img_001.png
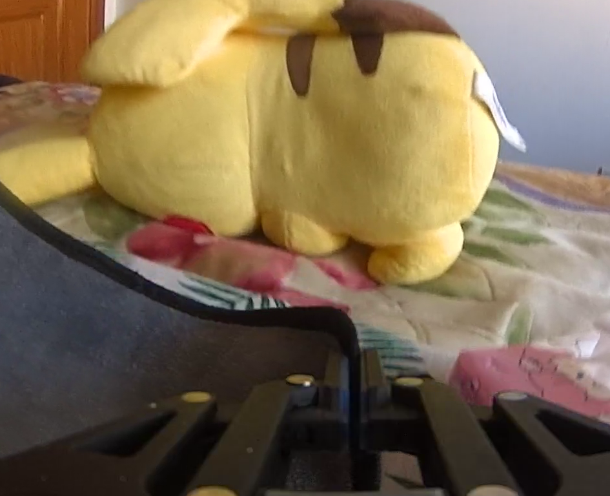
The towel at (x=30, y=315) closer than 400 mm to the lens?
yes
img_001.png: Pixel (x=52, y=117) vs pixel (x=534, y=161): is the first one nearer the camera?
yes
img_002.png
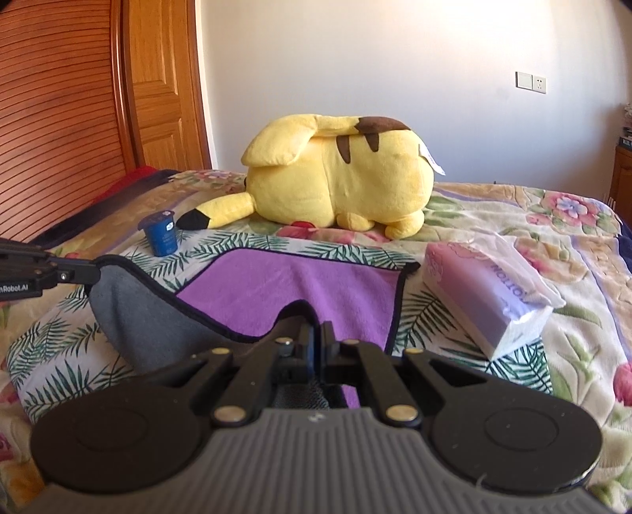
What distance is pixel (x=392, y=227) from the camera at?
527 mm
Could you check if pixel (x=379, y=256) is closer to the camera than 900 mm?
yes
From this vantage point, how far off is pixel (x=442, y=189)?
683 mm
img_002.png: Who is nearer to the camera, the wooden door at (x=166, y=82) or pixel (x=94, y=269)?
pixel (x=94, y=269)
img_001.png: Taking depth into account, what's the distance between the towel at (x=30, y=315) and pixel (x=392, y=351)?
191 mm
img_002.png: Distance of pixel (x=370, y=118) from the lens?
491 mm
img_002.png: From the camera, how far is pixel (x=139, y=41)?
1026 mm
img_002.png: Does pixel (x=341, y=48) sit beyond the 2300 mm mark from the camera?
no
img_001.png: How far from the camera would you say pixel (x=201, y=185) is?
380 mm
